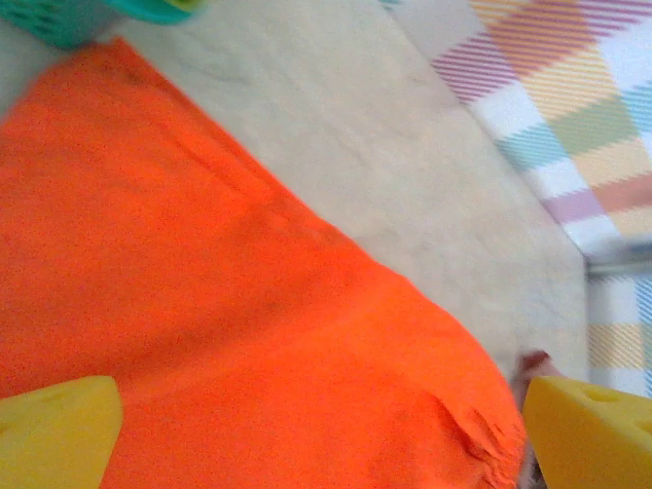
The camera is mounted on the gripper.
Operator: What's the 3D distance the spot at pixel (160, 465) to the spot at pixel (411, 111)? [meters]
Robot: 0.428
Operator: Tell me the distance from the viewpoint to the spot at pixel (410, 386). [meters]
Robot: 0.348
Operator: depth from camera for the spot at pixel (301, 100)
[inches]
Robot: 14.0
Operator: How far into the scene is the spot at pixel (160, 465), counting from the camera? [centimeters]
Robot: 21.2
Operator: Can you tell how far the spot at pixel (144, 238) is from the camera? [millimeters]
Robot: 235
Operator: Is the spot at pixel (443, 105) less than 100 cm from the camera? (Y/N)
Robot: Y
